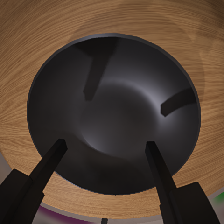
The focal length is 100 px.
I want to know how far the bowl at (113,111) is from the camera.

4.4 in.

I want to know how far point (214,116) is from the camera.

4.1 in.

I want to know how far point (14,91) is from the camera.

4.8 in.

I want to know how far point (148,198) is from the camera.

7.0 in.

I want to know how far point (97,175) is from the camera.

5.0 in.

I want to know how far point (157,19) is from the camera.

3.0 in.

